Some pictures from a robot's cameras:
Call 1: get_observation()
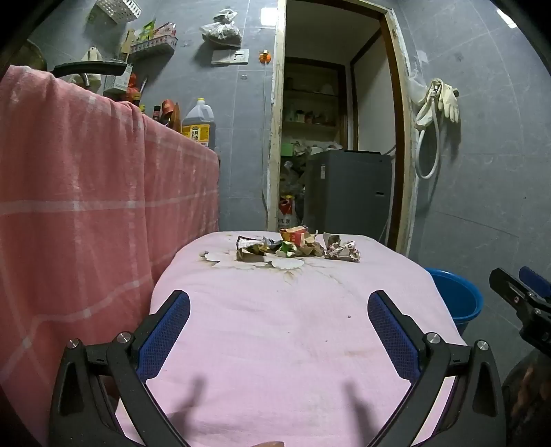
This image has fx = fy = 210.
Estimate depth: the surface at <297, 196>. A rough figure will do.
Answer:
191 cm
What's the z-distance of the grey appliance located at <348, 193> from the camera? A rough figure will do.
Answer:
128 cm
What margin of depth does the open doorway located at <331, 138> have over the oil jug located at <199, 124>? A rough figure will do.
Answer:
136 cm
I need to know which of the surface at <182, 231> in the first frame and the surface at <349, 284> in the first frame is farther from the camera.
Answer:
the surface at <182, 231> in the first frame
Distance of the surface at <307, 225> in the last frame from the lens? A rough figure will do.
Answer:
170 cm
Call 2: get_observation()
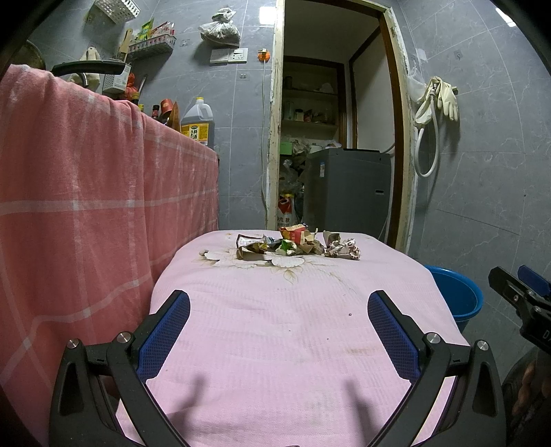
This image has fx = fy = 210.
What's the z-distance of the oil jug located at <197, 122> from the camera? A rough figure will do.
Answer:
71 cm
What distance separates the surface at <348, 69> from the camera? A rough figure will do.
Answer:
172 cm
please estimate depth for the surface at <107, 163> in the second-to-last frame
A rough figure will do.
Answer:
17 cm
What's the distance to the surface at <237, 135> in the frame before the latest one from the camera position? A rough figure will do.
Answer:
81 cm
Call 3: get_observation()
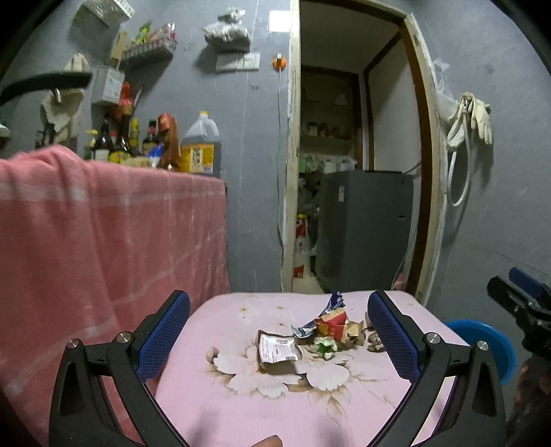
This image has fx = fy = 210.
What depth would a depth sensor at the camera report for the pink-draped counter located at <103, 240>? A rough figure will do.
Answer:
14 cm
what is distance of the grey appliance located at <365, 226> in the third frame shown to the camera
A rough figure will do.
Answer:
115 cm
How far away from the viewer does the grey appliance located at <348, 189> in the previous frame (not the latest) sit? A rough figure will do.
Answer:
128 cm
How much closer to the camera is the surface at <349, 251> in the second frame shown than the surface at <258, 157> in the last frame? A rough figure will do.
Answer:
35 cm
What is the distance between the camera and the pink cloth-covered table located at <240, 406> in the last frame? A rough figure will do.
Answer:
16 cm
